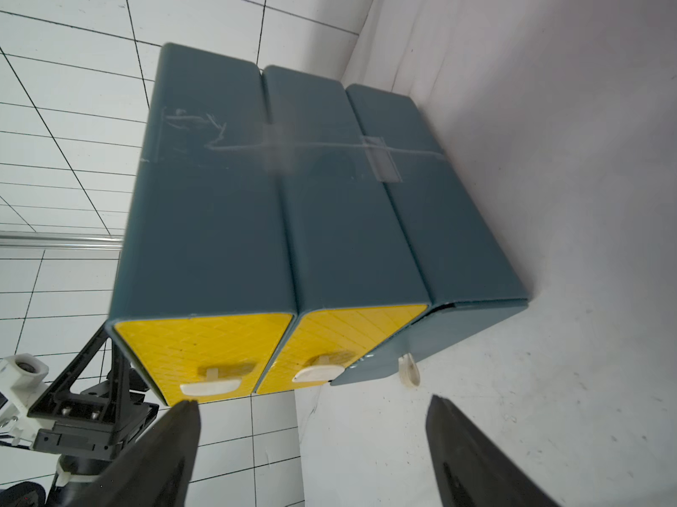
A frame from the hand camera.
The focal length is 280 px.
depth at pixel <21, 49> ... 32.9cm.
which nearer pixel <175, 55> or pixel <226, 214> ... Pixel <226, 214>.
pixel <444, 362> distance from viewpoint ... 25.8cm.
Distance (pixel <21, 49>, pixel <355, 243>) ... 51.8cm.
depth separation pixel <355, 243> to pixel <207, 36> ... 20.9cm.
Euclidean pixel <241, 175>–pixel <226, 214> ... 2.8cm.
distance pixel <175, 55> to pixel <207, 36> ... 23.1cm.
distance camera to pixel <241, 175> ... 15.2cm.
